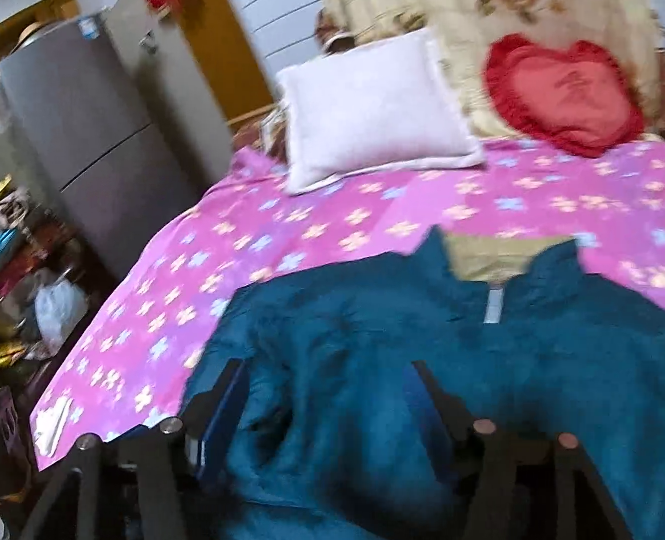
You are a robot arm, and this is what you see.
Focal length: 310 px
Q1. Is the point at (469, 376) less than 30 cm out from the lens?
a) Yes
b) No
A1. a

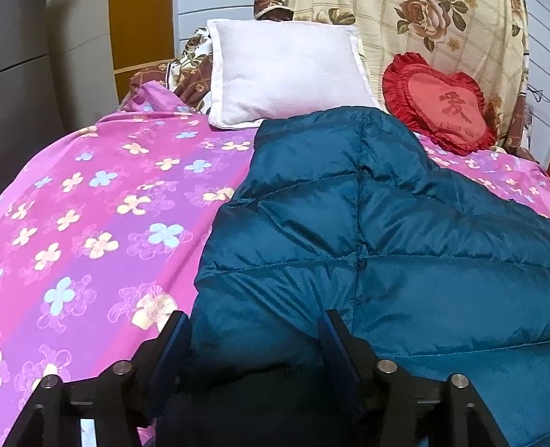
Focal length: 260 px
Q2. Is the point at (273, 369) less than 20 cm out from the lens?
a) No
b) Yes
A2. b

